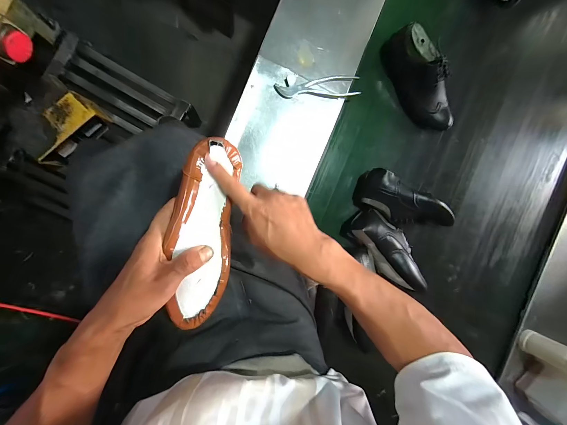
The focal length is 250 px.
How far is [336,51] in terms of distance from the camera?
595mm

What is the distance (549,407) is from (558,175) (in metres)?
0.670

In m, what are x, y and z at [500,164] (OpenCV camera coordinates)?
(0.637, -0.142, 0.739)

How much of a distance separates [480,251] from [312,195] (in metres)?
0.546

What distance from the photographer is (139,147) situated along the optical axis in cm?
47.9

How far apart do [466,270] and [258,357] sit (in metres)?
0.698

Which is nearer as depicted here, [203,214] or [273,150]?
[203,214]

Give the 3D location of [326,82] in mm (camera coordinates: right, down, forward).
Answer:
(102, -305, 590)

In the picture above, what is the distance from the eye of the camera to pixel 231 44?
4.051 ft

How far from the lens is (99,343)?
0.860 feet

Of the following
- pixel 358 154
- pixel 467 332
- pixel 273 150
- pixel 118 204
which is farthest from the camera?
pixel 467 332

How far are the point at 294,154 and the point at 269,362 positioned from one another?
0.432 metres

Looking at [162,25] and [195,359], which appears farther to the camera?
[162,25]

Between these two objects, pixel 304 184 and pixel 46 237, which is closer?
pixel 304 184

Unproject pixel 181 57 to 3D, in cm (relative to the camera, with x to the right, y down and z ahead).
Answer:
(-48.4, -73.5, 119.6)

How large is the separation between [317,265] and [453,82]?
2.524ft

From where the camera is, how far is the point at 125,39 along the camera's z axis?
4.033ft

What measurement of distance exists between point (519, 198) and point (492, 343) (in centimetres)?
44.1

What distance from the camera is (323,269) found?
1.018 ft

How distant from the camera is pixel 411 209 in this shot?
1.990ft

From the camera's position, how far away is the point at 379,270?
0.636 meters

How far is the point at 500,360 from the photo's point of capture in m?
0.760

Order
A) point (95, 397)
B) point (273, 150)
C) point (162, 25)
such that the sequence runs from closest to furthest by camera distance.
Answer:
1. point (95, 397)
2. point (273, 150)
3. point (162, 25)
